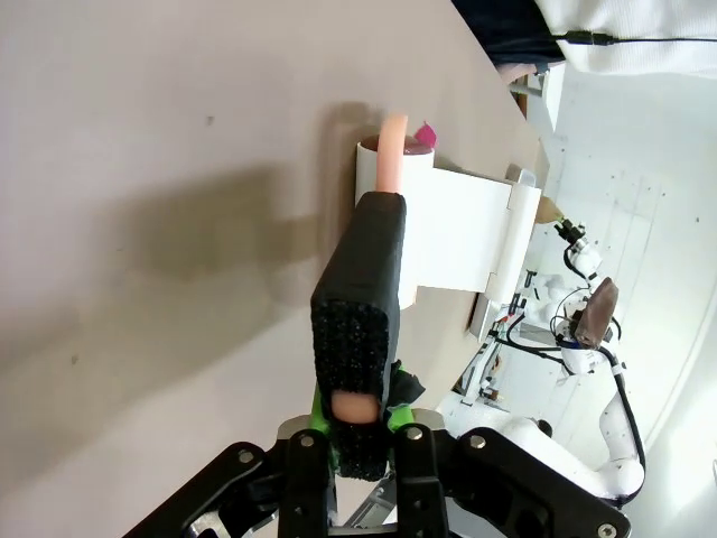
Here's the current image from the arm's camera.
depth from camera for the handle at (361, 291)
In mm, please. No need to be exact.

103mm.

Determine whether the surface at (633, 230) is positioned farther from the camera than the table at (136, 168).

Yes.

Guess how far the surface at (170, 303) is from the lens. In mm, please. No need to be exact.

144mm.

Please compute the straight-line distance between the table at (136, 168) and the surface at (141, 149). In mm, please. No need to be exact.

6mm.

